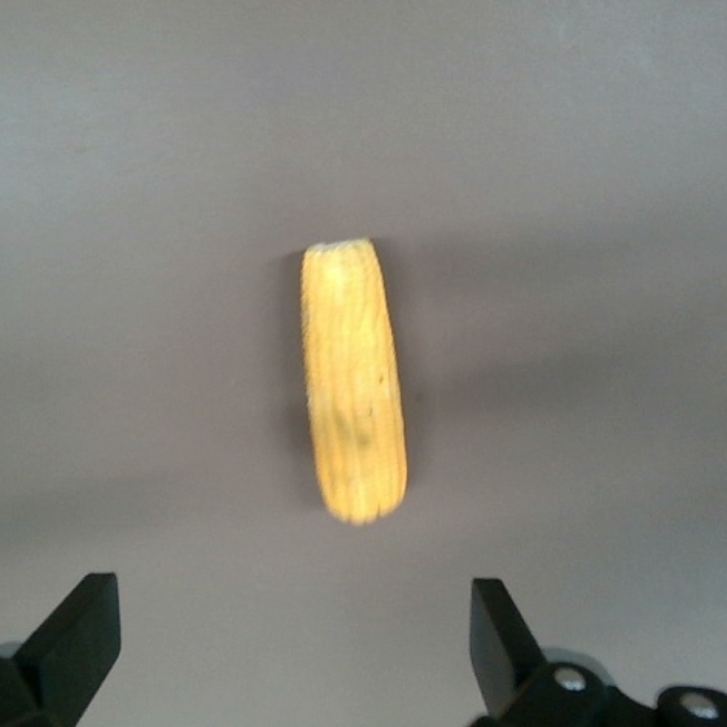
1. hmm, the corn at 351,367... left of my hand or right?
right
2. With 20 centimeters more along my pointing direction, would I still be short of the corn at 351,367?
no
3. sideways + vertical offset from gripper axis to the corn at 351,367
right by 1.8 centimeters; up by 4.6 centimeters
